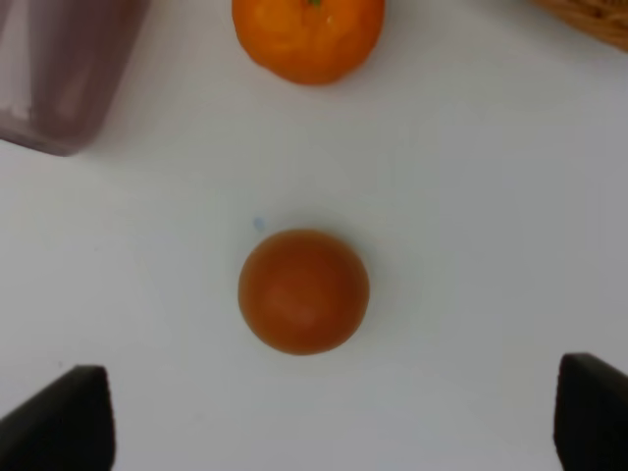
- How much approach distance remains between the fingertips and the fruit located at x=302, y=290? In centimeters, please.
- 14.9cm
